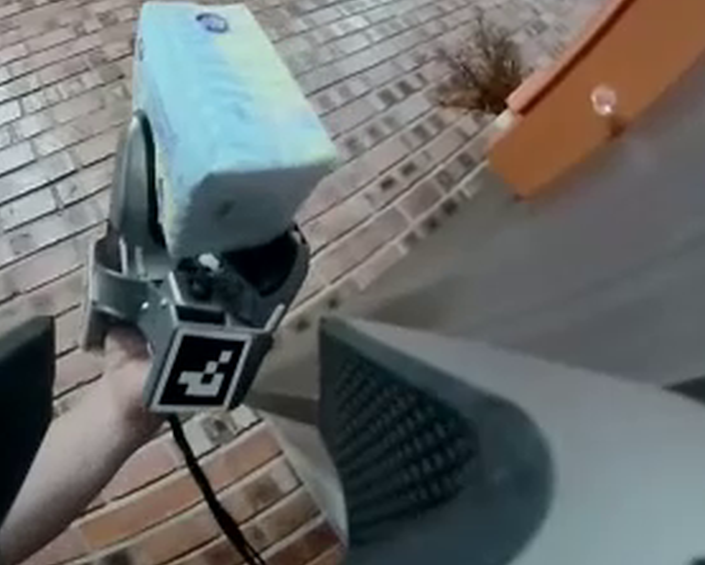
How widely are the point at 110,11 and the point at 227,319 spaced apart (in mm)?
895

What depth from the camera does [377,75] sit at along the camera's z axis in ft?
2.959

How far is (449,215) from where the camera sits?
33.97 inches

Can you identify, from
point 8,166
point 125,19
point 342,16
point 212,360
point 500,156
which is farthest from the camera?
point 342,16

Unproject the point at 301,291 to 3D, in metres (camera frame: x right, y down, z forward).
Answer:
(-0.084, 0.016, 0.685)

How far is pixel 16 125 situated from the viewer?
488mm

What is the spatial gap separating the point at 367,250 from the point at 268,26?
23.46 inches

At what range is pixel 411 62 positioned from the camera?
3.180 ft

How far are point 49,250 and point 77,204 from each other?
0.311 feet

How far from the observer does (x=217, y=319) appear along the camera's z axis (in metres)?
0.217

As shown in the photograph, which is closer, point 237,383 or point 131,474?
point 237,383

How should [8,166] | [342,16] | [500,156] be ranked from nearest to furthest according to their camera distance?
1. [500,156]
2. [8,166]
3. [342,16]

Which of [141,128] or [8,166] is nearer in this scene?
[141,128]

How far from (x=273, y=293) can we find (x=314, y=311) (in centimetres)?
44.9

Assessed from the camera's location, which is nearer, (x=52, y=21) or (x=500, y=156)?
(x=500, y=156)

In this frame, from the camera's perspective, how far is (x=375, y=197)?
79.5 cm

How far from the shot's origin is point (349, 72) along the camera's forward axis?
86.6 cm

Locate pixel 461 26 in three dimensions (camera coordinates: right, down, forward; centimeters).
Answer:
(41.7, -76.4, 113.3)

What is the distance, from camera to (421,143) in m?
0.891

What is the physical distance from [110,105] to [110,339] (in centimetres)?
60.1

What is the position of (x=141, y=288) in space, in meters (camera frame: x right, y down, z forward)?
(-0.120, 0.010, 0.210)

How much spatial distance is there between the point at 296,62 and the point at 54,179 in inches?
24.08

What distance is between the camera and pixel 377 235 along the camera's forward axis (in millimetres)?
777
